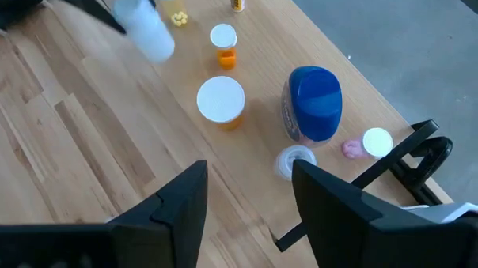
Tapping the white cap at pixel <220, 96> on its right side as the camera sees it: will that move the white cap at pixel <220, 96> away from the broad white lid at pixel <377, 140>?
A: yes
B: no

A: yes

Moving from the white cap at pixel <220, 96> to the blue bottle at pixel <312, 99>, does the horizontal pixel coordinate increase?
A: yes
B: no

A: yes

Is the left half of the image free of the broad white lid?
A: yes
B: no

A: yes

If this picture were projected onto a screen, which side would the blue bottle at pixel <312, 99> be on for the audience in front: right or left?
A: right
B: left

A: right

